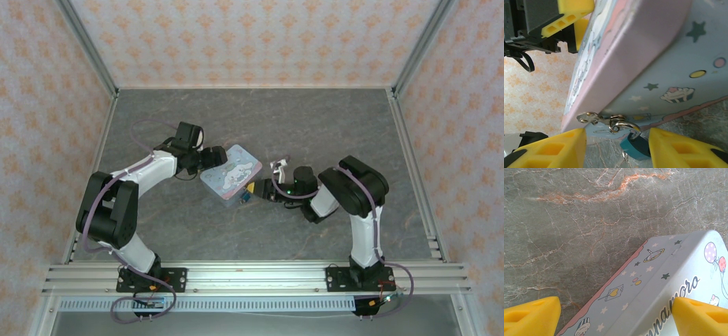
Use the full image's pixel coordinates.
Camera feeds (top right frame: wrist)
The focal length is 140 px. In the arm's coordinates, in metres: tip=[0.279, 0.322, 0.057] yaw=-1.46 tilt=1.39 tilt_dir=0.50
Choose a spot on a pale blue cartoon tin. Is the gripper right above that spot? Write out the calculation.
Pale blue cartoon tin: at (672, 59)
Going straight down, the gripper lands at: (618, 134)
Gap right in the image: about 0.062 m
Gap up in the image: about 0.007 m
Image right, in the arm's axes = (cos(yaw), sin(yaw)) = (cos(-1.46), sin(-1.46)) = (0.111, -0.994)
Image up, in the arm's axes = (-sin(yaw), cos(yaw)) = (0.994, 0.111)
Move = gap right * image right + gap up * image up = 0.062 * (0.111, -0.994) + 0.007 * (0.994, 0.111) = (0.014, -0.061) m
New position = tip + move = (0.279, 0.322) + (0.014, -0.061) = (0.293, 0.261) m
Length of the move = sqrt(0.014^2 + (-0.061)^2) = 0.063 m
Lined up (within 0.02 m)? 0.063 >= 0.02, so no
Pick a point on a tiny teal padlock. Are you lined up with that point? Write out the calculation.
Tiny teal padlock: at (635, 147)
Going straight down, the gripper lands at: (618, 134)
Gap right in the image: about -0.015 m (measured in the arm's xy plane; from this camera angle, the point appears right of the landing spot)
Gap up in the image: about -0.002 m
Image right, in the arm's axes = (cos(yaw), sin(yaw)) = (cos(-1.46), sin(-1.46)) = (0.111, -0.994)
Image up, in the arm's axes = (-sin(yaw), cos(yaw)) = (0.994, 0.111)
Move = gap right * image right + gap up * image up = -0.015 * (0.111, -0.994) + (-0.002) * (0.994, 0.111) = (-0.004, 0.015) m
New position = tip + move = (0.279, 0.322) + (-0.004, 0.015) = (0.275, 0.337) m
Length of the move = sqrt((-0.004)^2 + 0.015^2) = 0.016 m
Lined up (within 0.02 m)? 0.016 < 0.02, so yes
